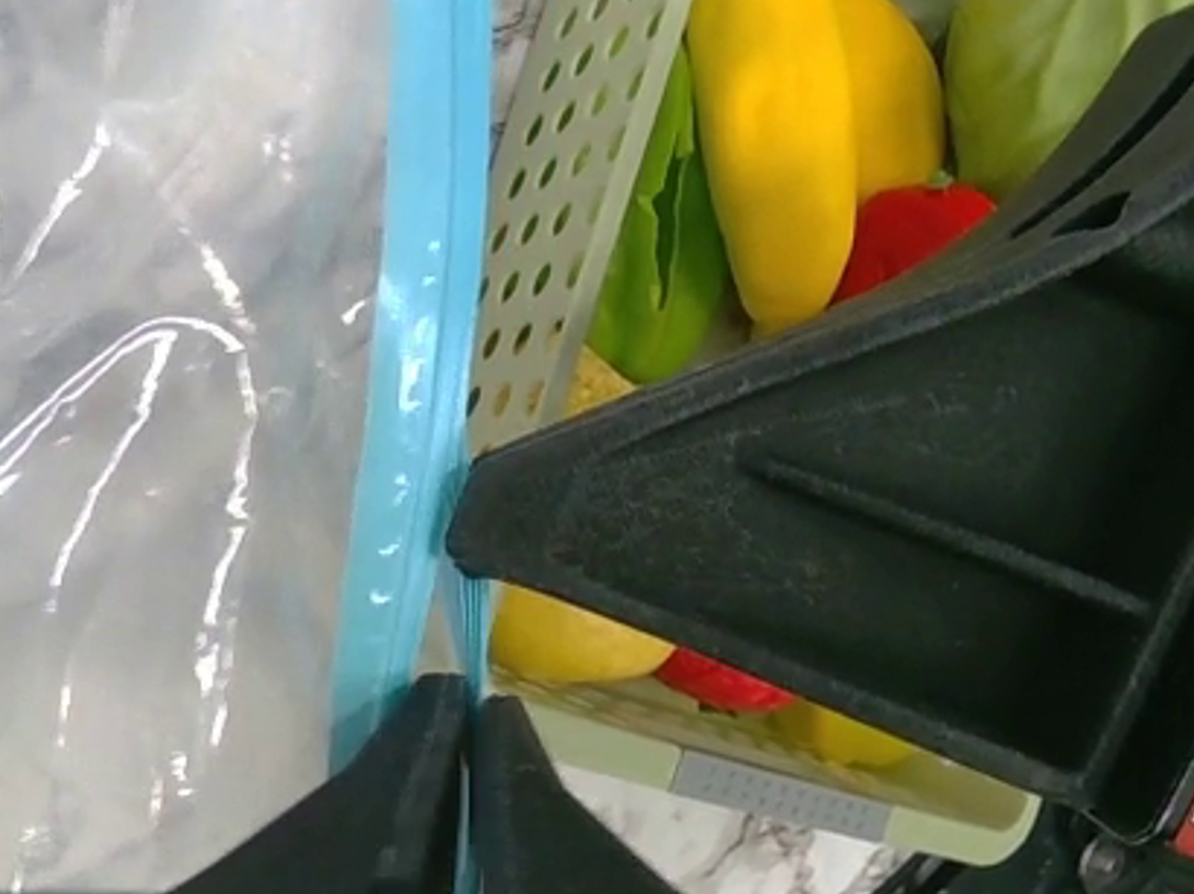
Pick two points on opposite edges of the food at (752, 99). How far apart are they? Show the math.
True size ≈ 3.7 cm
Edges: (696, 107), (849, 88)
Apparent size = sqrt((849 - 696)^2 + (107 - 88)^2) = 154 px
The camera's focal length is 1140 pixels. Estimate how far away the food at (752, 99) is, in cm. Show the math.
Depth = focal length * true size / apparent size = 1140 * 3.7 / 154 = 27.4 cm
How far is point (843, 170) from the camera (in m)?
0.280
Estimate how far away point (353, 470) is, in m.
0.305
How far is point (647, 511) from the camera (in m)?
0.137
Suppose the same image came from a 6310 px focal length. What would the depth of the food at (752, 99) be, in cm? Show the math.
Depth = focal length * true size / apparent size = 6310 * 3.7 / 154 = 151.6 cm
